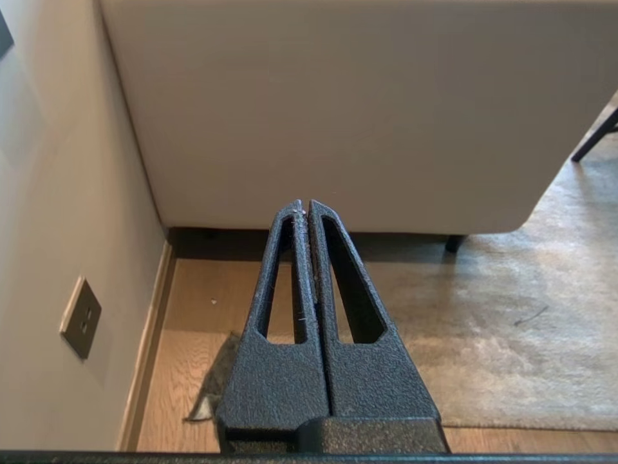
Query: does the skirting board near (147, 348) sit closer to the lens than the spot at pixel (109, 359) does
Result: no
